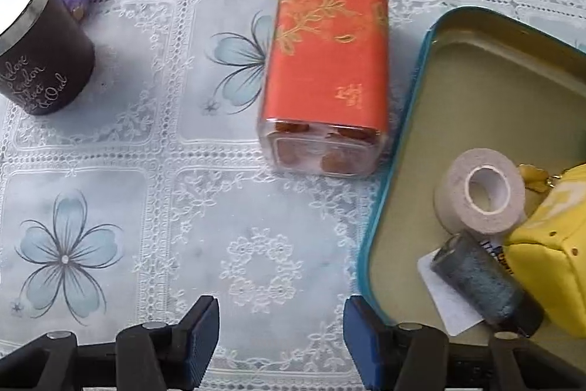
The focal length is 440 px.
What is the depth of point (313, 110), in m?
0.196
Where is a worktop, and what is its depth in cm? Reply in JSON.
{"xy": [171, 244], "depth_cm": 24.7}
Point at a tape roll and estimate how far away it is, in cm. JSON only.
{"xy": [480, 197], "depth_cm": 22.8}
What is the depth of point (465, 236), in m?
0.214
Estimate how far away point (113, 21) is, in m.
0.290
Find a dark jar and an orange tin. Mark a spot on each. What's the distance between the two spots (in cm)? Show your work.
Dark jar: pixel (12, 37), depth ≈ 19.4 cm
Orange tin: pixel (327, 55), depth ≈ 20.2 cm
Gap in the image plane ≈ 16.9 cm
Depth gap = 20.2 − 19.4 = 0.8 cm
Straight-line distance = √(gap in the image plane² + depth gap²) = √(16.9² + 0.8²) = 16.9 cm
